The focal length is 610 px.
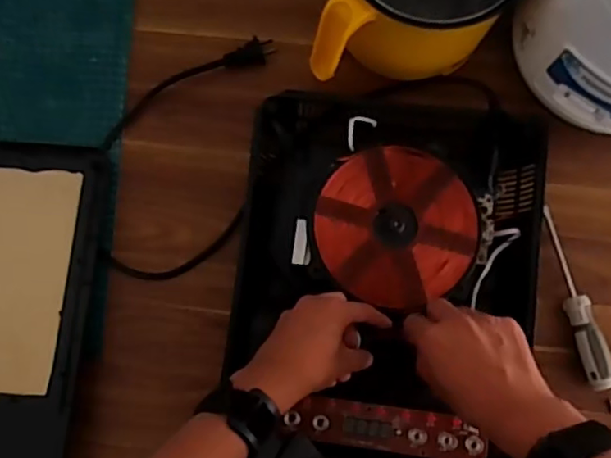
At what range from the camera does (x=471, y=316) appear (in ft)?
1.584

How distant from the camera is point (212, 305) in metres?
0.601

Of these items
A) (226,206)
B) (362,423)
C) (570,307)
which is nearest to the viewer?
(362,423)

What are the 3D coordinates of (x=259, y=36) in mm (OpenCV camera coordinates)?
(-53, -210, 683)

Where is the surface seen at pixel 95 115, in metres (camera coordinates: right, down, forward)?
(-0.225, -0.121, 0.640)

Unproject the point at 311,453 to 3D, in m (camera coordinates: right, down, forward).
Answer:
(0.003, 0.164, 0.432)

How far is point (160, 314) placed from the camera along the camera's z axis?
2.015ft

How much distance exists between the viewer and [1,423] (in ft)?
1.733

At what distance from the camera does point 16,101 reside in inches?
25.17

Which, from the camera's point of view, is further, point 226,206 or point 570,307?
point 226,206

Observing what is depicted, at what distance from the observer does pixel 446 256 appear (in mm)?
582

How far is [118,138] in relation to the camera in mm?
636

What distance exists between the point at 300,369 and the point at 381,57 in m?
0.354

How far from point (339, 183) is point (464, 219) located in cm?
12.3

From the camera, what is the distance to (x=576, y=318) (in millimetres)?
605

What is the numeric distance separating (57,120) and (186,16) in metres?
0.183

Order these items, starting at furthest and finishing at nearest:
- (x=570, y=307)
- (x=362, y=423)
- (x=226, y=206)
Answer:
(x=226, y=206) > (x=570, y=307) > (x=362, y=423)

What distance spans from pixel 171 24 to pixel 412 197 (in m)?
0.329

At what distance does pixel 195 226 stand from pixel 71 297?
0.153 m

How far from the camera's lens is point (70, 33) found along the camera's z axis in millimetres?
661

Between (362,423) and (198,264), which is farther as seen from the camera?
(198,264)

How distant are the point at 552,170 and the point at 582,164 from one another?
0.031 meters
